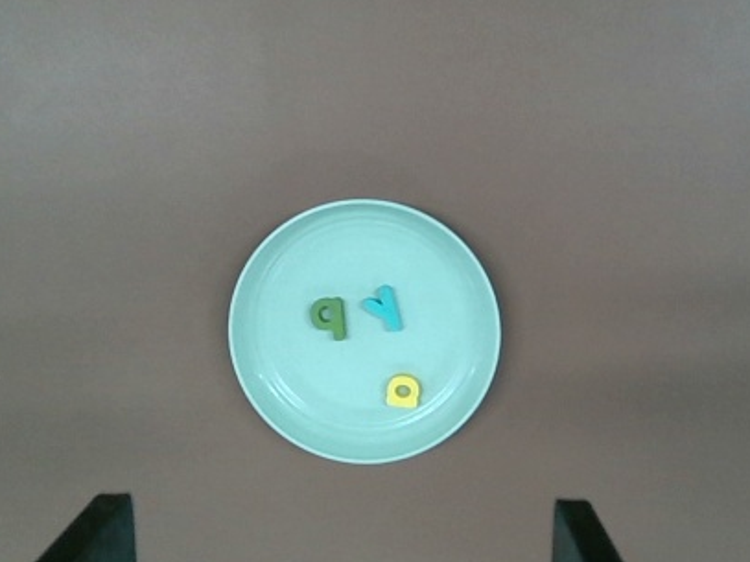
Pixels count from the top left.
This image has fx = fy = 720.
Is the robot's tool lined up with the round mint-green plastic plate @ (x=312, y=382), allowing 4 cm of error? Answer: no
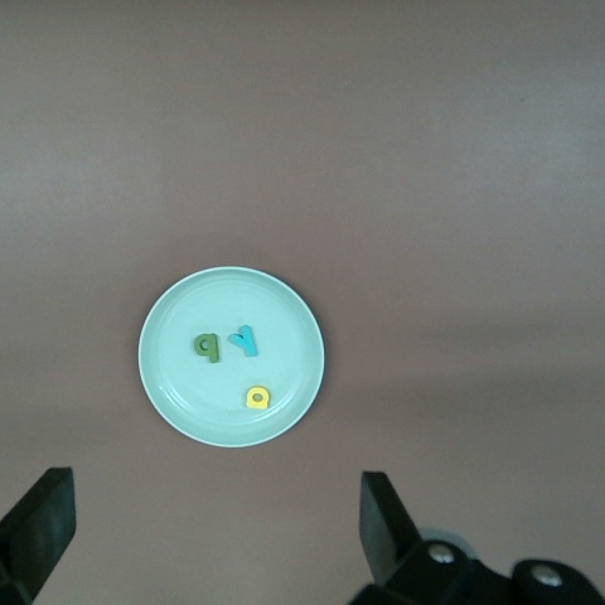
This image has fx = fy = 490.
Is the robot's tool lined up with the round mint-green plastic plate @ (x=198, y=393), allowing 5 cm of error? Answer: no
